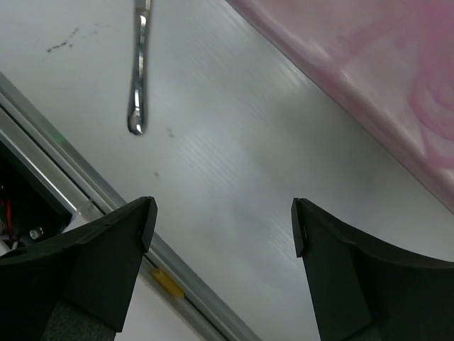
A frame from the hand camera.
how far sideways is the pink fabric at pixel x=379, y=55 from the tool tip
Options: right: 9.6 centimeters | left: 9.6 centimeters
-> right: 9.6 centimeters
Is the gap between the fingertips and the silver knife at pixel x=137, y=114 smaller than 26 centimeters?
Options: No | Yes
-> Yes
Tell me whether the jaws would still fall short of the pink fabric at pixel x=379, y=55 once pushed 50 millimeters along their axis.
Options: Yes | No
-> Yes
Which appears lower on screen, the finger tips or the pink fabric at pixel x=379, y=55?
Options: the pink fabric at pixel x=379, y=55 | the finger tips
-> the finger tips
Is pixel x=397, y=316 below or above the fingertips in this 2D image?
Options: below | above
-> below
